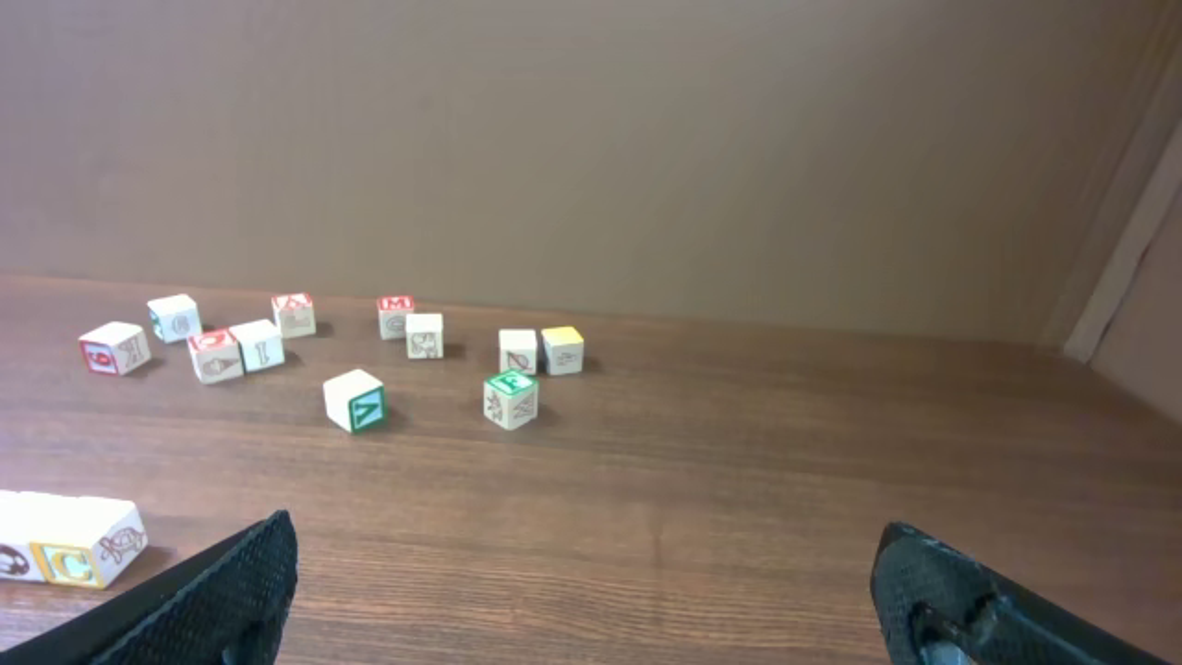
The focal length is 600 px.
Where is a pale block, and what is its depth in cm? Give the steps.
Location: (261, 340)
Edges: (252, 322), (265, 368)
Span in the image = sqrt((265 - 252)^2 + (368 - 322)^2) = 48 px
Real span: about 3.9 cm
Distance from the camera = focal length * real span / span in the image = 600 * 3.9 / 48 = 48.8 cm
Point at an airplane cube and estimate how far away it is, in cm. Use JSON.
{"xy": [113, 344], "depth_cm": 45.2}
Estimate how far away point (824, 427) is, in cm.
47.0
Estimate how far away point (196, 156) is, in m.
0.567
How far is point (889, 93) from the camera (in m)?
0.540
